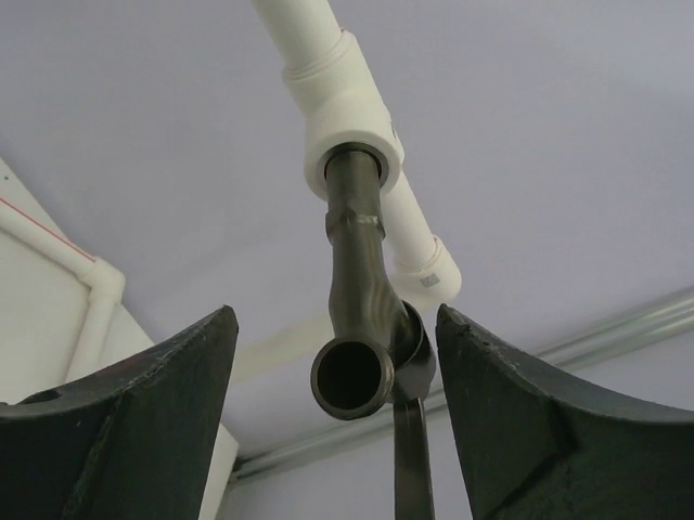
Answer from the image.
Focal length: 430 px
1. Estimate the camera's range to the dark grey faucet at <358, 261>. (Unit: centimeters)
about 11.6 cm
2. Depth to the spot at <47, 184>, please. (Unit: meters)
about 0.483 m
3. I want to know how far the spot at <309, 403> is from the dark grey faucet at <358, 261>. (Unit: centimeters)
about 54.1 cm
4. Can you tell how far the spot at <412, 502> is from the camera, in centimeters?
about 10.7 cm
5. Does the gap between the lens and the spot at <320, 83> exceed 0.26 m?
no
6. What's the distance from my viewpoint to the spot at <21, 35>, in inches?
about 16.7 in
